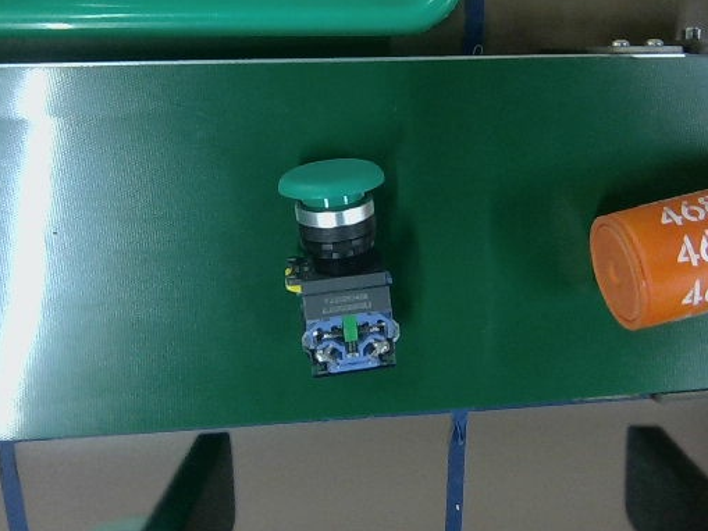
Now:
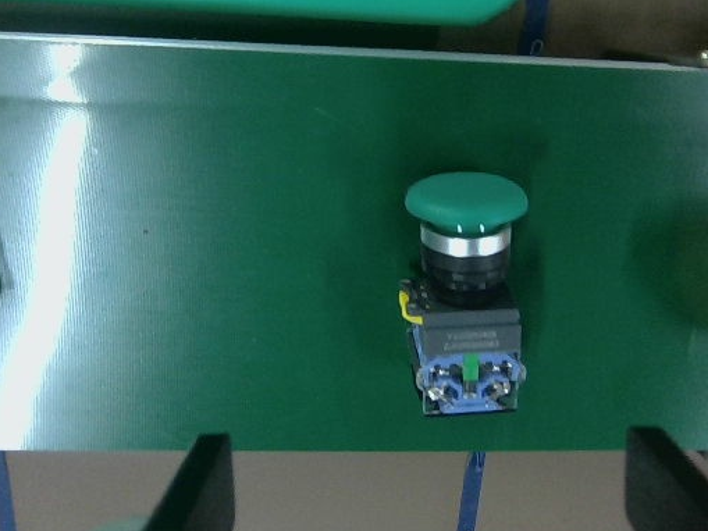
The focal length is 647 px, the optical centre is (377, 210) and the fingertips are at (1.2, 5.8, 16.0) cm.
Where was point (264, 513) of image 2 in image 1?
[255, 497]
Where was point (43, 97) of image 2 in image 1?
[17, 116]
